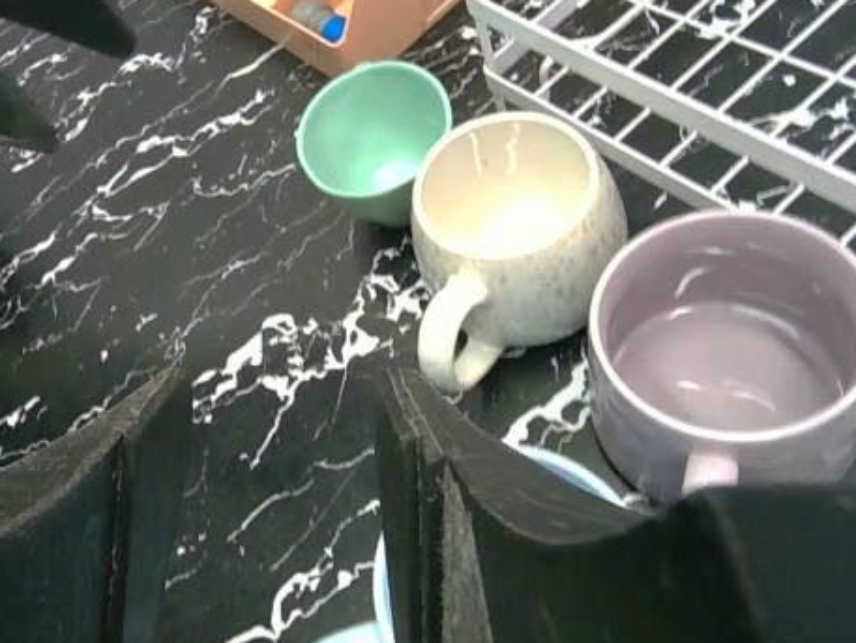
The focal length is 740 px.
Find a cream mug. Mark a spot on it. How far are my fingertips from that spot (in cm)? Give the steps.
Where the fingertips would meet: pixel (283, 380), depth ≈ 14.9 cm
Cream mug: pixel (519, 216), depth ≈ 34.7 cm
Ahead = object depth − fingertip depth = 34.7 − 14.9 = 19.8 cm
Right of the fingertips ≈ 10.1 cm
Down from the fingertips ≈ -5.5 cm
Distance = √(ahead² + right² + down²) = √(19.8² + 10.1² + (-5.5)²) = 22.9 cm
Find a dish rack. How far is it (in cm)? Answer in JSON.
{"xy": [710, 8], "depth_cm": 42.3}
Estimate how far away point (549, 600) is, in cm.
5.3
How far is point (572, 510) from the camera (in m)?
0.07
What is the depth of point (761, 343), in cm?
31.6
